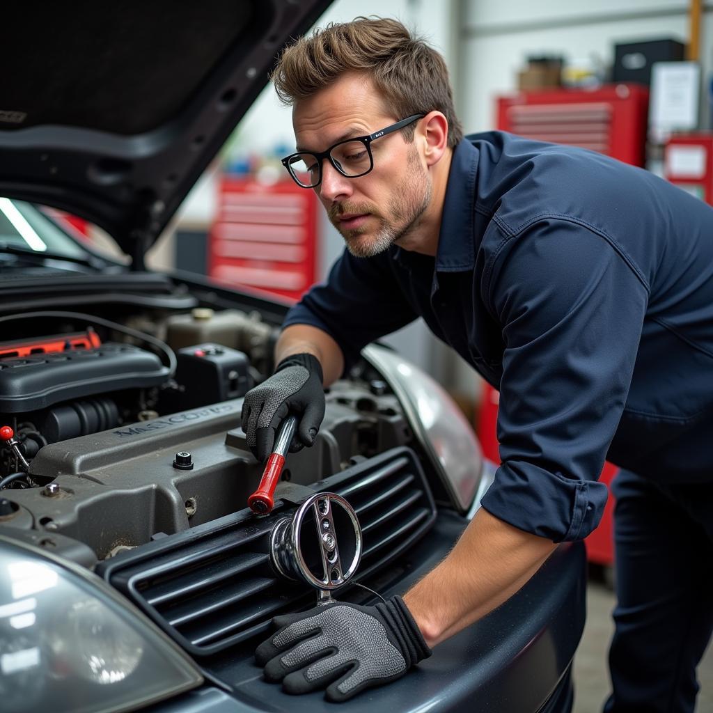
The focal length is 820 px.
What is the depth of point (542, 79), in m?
3.20
